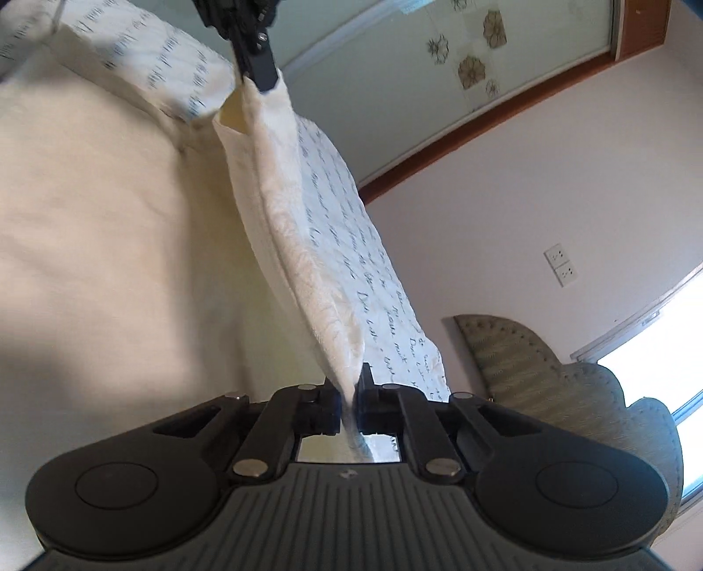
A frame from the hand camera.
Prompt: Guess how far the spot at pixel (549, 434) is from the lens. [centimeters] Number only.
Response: 6.4

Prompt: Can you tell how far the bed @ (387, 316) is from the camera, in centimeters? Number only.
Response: 51.4

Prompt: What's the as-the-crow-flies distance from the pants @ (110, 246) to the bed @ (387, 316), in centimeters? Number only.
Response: 41.4

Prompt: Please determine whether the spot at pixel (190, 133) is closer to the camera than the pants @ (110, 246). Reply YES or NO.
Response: NO

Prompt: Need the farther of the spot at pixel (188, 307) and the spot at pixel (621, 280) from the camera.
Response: spot at pixel (621, 280)

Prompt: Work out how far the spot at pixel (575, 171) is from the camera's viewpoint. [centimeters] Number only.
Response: 120.8

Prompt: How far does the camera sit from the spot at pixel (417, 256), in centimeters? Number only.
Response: 153.0

